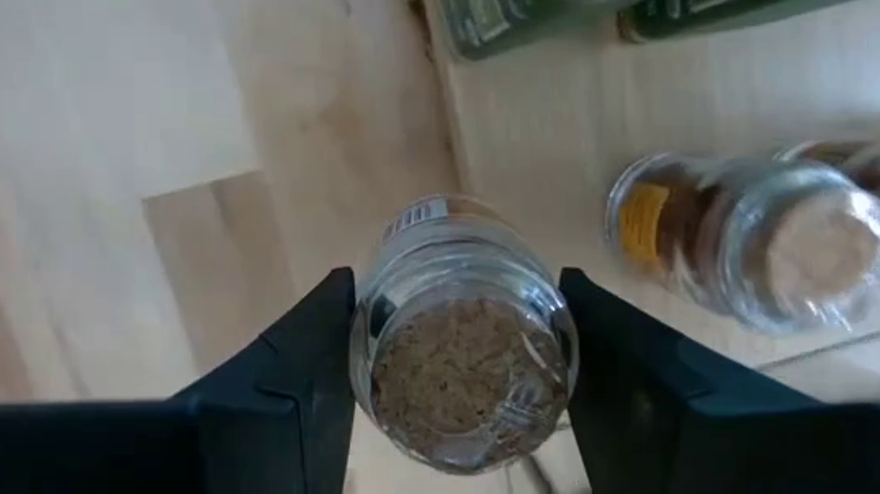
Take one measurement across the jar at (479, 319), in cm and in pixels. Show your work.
Real size ≈ 3.5 cm
Endpoints: (373, 421), (539, 263)
Apparent size = √((539 − 373)² + (421 − 263)²) = 229 px
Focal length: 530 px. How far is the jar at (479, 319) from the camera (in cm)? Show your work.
Distance = focal length × real size ÷ apparent size = 530 × 3.5 ÷ 229 = 8.1 cm
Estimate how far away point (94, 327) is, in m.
0.193
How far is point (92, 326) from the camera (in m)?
0.193
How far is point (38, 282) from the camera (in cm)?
18.9
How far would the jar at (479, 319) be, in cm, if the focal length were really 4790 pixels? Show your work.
Distance = focal length × real size ÷ apparent size = 4790 × 3.5 ÷ 229 = 73.2 cm
